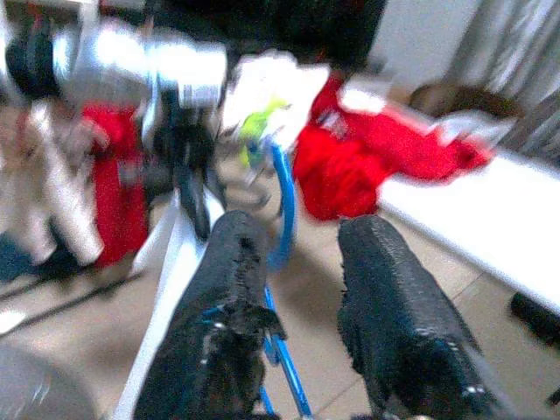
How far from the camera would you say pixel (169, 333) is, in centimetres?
Approx. 6.2 cm.
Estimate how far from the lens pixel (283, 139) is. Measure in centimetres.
Approx. 79.8 cm.
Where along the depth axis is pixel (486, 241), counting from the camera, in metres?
Approx. 0.583 m.
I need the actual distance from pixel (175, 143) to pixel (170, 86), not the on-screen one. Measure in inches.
Approx. 1.9 in.
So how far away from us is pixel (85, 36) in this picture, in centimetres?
Approx. 31.8 cm.
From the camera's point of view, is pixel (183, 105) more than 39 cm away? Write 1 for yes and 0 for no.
0
